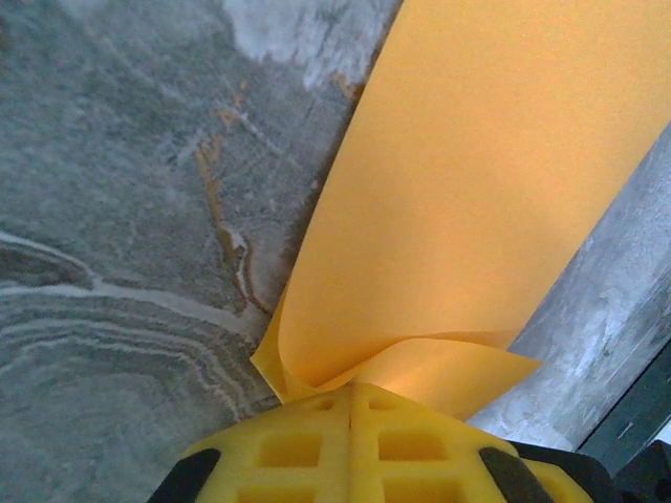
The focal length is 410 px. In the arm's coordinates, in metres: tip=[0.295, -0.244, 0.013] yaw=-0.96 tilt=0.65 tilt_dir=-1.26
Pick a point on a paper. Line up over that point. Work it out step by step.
Paper: at (506, 117)
Spot straight below the gripper: (343, 402)
Error right in the picture ≈ 0.035 m
Error up in the picture ≈ 0.059 m
Picture right, in the arm's axes = (cos(yaw), sin(yaw)) = (cos(-0.96), sin(-0.96)) = (0.574, -0.819)
Picture up, in the arm's axes = (-sin(yaw), cos(yaw)) = (0.819, 0.574)
Move = error right * picture right + error up * picture up = 0.035 * (0.574, -0.819) + 0.059 * (0.819, 0.574) = (0.068, 0.005) m
New position = tip + move = (0.295, -0.244) + (0.068, 0.005) = (0.363, -0.239) m
Length of the move = sqrt(0.068^2 + 0.005^2) = 0.068 m
Lined up already (within 0.02 m)? 0.068 >= 0.02, so no
